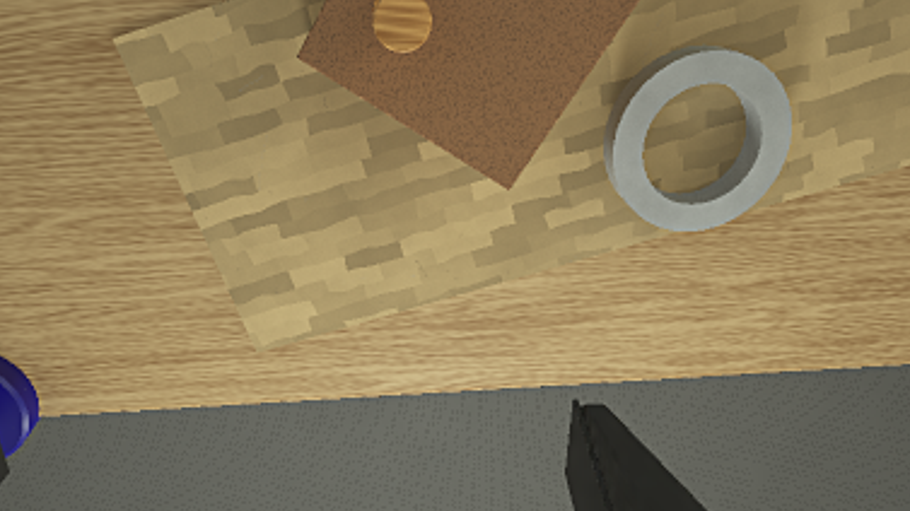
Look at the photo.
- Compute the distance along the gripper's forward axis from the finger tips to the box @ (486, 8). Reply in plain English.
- 34 cm ahead.
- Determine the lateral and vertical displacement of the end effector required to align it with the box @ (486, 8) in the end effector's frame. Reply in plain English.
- Shift 5 cm right and 3 cm up.
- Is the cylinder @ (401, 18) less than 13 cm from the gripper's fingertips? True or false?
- false
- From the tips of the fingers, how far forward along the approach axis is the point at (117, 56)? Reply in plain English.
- 41 cm from the fingertips.
